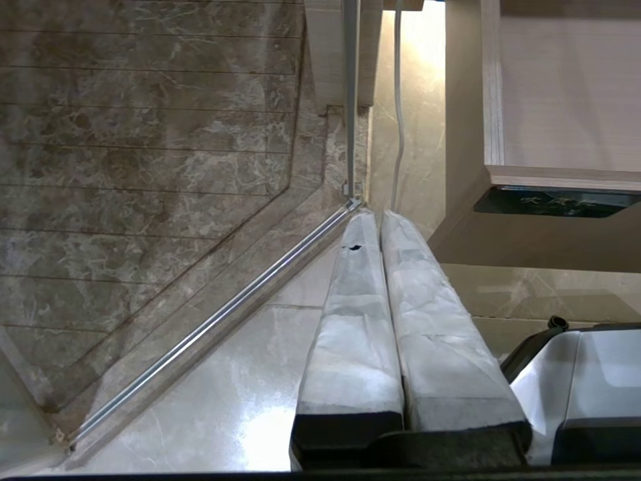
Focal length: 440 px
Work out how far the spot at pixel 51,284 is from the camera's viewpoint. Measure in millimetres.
676
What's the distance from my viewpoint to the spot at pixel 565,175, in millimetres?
265
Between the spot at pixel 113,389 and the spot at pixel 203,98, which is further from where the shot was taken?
spot at pixel 203,98
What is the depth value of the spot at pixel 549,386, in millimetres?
425
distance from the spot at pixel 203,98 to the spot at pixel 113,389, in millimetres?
485
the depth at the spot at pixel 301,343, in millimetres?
661
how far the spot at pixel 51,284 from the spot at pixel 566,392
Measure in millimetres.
709
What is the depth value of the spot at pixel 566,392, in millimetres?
422
